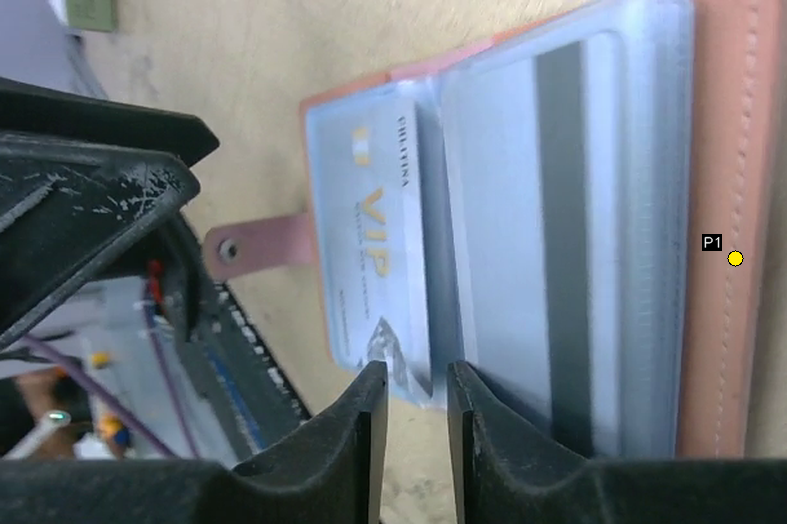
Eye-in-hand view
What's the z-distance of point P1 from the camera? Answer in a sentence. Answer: The camera is 8.6 centimeters from point P1.
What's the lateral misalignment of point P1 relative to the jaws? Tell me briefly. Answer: About 5.5 centimeters right.
